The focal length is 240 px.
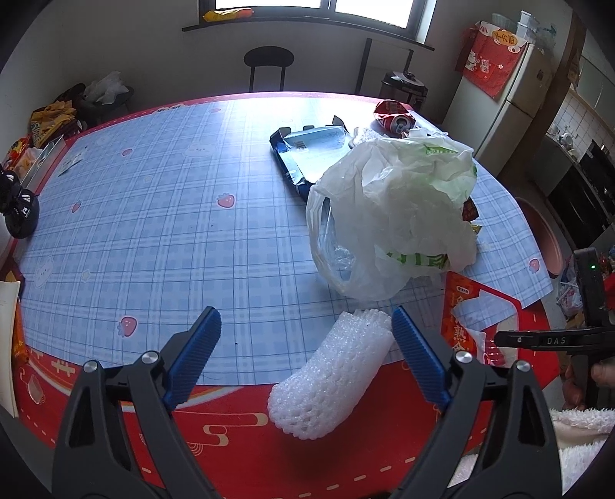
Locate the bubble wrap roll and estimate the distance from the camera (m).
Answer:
(332, 378), 0.148 m

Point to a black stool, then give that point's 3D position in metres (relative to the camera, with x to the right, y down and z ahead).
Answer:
(268, 61), at (-0.188, -0.886, 0.871)

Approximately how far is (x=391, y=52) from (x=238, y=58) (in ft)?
3.124

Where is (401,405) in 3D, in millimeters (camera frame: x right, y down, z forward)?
(94, 162, 185)

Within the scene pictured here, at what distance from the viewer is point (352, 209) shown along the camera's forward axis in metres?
0.207

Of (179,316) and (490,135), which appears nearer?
(179,316)

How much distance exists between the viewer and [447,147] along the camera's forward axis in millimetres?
176

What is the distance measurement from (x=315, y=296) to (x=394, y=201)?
125 millimetres

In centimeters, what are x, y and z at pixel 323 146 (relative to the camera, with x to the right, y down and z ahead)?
(2.4, -15.8, 35.3)

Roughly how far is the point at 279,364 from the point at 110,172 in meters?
0.453

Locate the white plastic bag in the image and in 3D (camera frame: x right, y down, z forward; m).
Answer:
(392, 215), at (0.073, -0.027, 0.195)

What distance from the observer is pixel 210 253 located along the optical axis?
259mm

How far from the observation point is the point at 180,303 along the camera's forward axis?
222mm

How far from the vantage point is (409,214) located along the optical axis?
0.624 feet

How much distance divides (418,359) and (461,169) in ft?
0.589

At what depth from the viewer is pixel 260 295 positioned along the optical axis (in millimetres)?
239

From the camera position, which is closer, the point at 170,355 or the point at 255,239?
the point at 170,355

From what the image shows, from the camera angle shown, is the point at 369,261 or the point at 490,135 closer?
the point at 369,261

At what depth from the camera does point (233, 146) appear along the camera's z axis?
0.375m

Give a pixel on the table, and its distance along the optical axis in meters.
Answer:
(134, 199), 0.291 meters

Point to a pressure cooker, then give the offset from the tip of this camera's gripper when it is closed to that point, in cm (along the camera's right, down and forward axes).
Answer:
(403, 86), offset (51.3, -89.0, 85.2)

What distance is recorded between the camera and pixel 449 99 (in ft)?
4.688
